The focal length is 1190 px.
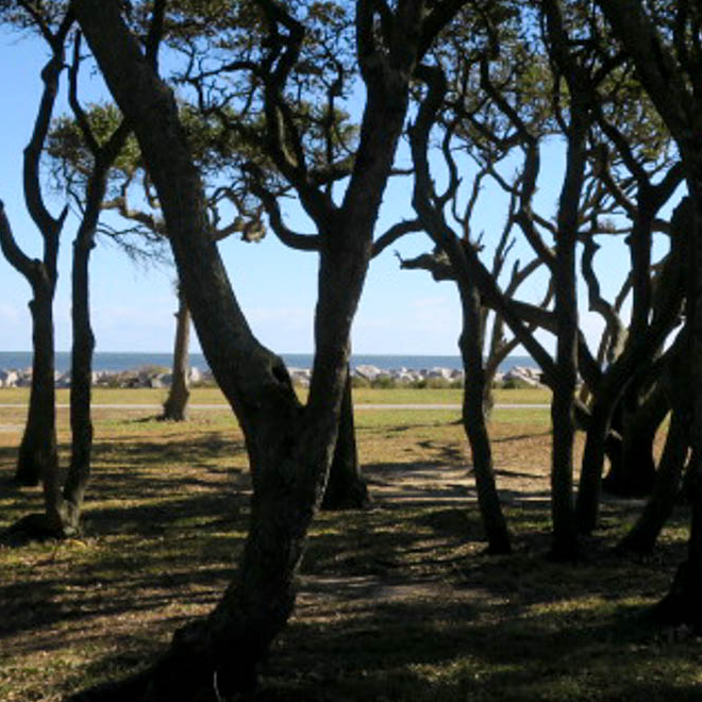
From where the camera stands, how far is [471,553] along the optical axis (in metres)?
11.5

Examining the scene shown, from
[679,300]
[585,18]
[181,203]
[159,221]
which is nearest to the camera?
[181,203]

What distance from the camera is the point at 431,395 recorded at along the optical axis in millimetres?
41775

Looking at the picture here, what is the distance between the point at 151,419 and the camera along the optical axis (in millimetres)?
29739

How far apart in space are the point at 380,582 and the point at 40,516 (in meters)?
3.95

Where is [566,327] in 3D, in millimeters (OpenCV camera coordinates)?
(1979, -219, 10845)

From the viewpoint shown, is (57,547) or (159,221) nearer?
(57,547)

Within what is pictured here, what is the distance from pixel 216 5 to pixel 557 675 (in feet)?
34.1

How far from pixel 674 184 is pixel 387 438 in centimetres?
1349

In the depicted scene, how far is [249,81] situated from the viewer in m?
15.2

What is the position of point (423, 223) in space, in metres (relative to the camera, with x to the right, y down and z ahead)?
(0.67, -1.17, 10.92)

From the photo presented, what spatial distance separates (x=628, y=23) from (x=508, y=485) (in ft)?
34.1

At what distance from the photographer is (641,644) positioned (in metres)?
7.74

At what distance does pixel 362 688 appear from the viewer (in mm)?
6846

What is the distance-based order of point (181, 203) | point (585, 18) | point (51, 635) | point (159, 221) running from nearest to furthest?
point (181, 203), point (51, 635), point (585, 18), point (159, 221)

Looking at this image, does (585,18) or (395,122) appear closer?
(395,122)

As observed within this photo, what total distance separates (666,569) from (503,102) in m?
4.89

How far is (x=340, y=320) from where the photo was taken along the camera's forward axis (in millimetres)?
6511

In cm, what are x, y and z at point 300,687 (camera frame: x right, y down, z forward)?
(-28, 189, 683)

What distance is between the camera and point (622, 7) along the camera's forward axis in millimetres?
7875

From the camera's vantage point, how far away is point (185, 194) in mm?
6224

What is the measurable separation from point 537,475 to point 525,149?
6927mm
